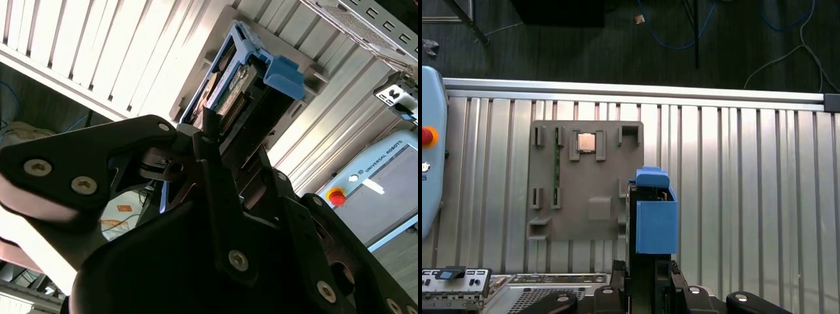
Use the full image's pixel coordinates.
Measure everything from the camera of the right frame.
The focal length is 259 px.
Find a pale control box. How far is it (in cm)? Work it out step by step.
Pixel: (430, 184)
Edges: (435, 69), (435, 216)
Size in the image = 216 - 69 = 147 px
Physical size ≈ 24.9 cm
Depth = focal length × physical size / size in the image = 259 × 24.9 / 147 = 43.9 cm
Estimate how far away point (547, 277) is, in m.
0.430
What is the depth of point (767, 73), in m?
1.372
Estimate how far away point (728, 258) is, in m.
0.482
